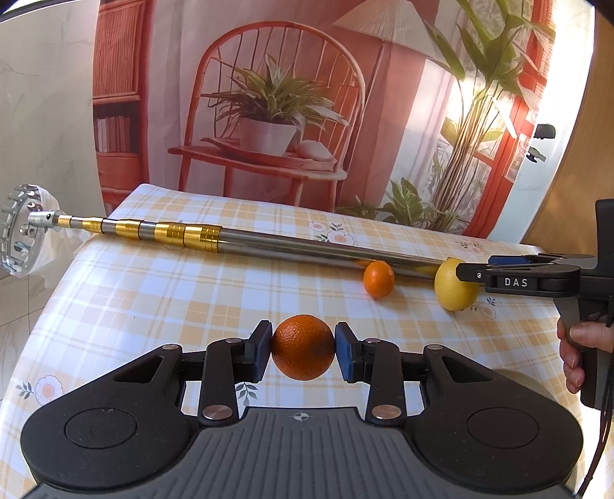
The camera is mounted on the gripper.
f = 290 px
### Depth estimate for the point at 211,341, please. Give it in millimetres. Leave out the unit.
230

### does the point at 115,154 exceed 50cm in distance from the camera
yes

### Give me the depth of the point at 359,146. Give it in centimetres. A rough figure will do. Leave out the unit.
66

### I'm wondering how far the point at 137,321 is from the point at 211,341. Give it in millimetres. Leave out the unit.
72

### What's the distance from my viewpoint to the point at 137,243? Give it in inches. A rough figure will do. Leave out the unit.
12

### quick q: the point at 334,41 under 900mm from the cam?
yes

